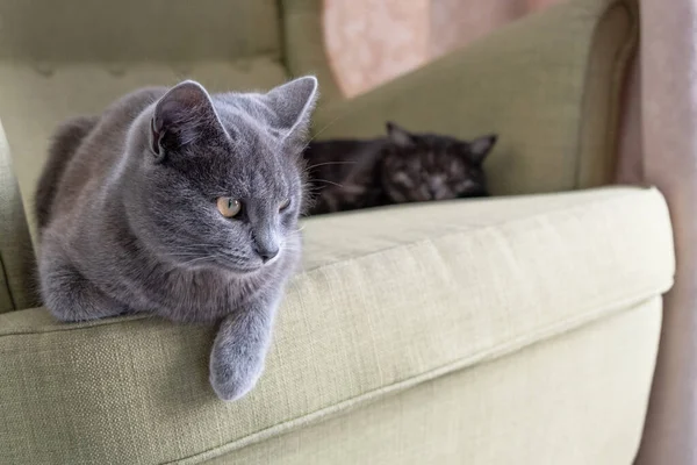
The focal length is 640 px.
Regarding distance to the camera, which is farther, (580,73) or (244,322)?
(580,73)

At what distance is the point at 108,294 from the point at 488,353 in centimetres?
47

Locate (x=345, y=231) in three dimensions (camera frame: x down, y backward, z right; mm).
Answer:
(-1, -956, -4)

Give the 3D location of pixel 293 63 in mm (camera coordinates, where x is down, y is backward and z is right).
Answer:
(-508, -1911, -166)

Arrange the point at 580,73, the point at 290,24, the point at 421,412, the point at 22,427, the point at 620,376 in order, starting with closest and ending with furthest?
1. the point at 22,427
2. the point at 421,412
3. the point at 620,376
4. the point at 580,73
5. the point at 290,24

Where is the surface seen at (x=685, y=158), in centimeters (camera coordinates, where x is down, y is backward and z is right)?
(-12, -104, 55)

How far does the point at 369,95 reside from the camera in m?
1.64

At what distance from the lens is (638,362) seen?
3.33ft

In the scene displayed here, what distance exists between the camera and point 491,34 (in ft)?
4.72

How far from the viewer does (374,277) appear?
2.50ft

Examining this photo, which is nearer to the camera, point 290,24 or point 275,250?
point 275,250

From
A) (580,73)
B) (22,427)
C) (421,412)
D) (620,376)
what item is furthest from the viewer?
(580,73)

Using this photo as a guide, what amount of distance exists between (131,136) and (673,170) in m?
0.86

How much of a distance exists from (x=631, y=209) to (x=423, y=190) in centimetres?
56

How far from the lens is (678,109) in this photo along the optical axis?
40.7 inches

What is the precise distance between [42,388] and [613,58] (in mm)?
1111

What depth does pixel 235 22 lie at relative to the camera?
1.81 m

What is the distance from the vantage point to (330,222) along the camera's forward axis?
3.53ft

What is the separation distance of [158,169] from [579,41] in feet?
3.03

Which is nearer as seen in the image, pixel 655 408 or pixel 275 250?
pixel 275 250

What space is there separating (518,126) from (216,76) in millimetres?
865

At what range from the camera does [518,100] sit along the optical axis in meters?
1.32

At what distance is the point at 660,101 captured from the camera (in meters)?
1.06
